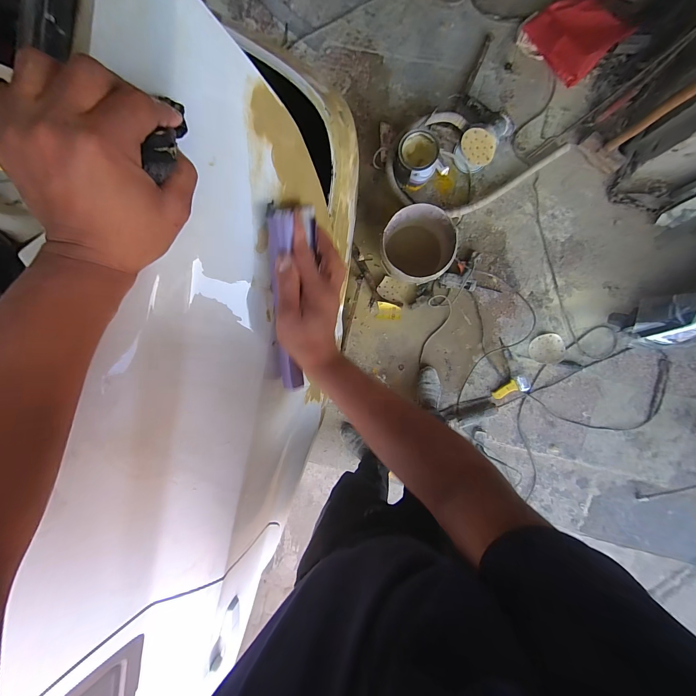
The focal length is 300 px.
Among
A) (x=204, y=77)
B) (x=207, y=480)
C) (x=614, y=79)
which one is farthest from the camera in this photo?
(x=614, y=79)

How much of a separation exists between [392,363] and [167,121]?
47.29 inches

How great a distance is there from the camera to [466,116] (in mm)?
1237

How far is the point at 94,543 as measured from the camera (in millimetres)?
328

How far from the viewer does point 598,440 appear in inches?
51.93

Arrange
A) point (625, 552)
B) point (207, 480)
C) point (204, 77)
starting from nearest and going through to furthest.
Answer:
point (204, 77), point (207, 480), point (625, 552)

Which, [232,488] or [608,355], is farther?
[608,355]

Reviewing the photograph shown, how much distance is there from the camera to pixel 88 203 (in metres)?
0.211

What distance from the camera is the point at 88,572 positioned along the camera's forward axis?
0.333 metres

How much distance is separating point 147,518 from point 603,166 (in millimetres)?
1744

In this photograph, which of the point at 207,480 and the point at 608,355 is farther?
the point at 608,355

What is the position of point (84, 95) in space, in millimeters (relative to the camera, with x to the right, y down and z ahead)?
(-168, -161, 194)

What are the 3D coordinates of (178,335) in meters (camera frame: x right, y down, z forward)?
(-0.184, -0.013, 0.329)

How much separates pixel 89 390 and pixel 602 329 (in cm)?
161.2

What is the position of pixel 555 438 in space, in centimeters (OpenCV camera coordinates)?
(90.5, 39.6, 133.0)

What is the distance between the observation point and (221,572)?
0.495 metres

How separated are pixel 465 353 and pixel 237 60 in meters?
1.247

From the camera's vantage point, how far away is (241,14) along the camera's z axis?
1290 millimetres

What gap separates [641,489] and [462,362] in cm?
93.0

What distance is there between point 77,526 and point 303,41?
176.1cm

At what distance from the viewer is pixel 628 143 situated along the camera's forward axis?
47.87 inches

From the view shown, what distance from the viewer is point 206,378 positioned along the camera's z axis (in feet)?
1.205

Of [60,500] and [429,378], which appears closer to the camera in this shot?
[60,500]
